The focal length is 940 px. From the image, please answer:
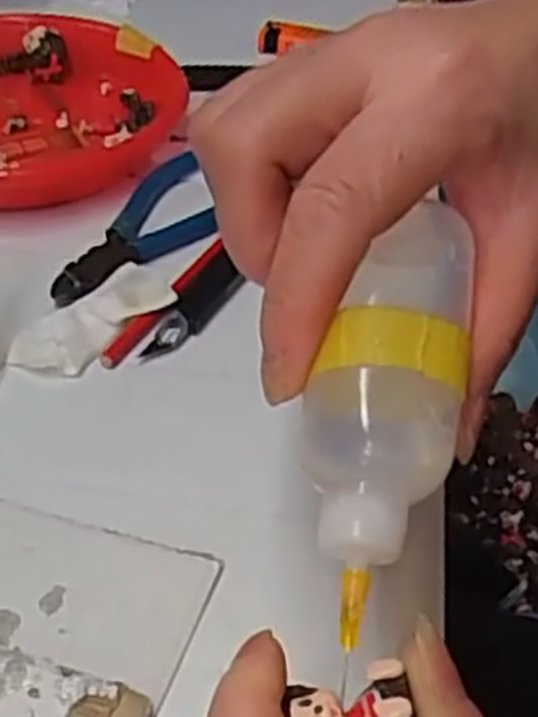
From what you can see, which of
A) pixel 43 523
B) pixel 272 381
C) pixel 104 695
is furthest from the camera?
pixel 43 523

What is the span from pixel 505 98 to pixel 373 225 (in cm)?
4.4

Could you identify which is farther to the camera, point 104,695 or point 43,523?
point 43,523

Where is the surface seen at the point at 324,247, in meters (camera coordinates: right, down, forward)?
(0.012, -0.024, 0.218)

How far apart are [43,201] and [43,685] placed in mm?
252

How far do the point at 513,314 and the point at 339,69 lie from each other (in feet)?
0.235

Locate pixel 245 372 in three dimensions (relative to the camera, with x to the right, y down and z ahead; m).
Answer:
(-0.010, 0.007, 0.378)

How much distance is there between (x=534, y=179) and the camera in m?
0.246

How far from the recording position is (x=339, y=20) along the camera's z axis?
0.701m

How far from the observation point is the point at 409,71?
0.231 meters

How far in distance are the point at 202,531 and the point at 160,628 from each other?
41 mm

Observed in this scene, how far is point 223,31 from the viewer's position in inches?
26.52

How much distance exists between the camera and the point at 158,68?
52.7 centimetres

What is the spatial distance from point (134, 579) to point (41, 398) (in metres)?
0.096

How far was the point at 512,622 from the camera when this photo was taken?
550 mm

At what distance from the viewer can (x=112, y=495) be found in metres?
0.325

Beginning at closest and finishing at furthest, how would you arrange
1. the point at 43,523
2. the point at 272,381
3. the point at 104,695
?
the point at 272,381 → the point at 104,695 → the point at 43,523

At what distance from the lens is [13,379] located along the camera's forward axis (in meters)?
0.365

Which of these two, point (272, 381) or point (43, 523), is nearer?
point (272, 381)

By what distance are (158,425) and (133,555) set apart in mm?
63

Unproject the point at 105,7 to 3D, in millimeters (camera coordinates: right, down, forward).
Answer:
(-106, -218, 634)

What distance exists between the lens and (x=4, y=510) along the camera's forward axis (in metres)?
0.315
